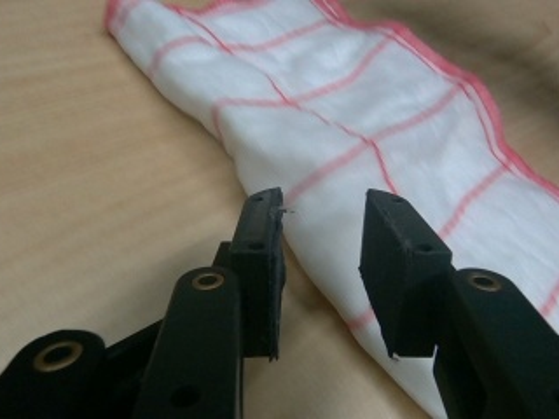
In the comparison between the cloth at (406,149) and the surface at (516,280), the closer to the camera is the surface at (516,280).
In the comparison between the surface at (481,213) and the surface at (105,229), the closer to the camera is the surface at (105,229).
In the comparison between the surface at (437,327) and the surface at (131,68), the closer to the camera is the surface at (437,327).
The estimated depth of the surface at (519,178) from the camera is 0.183 m.
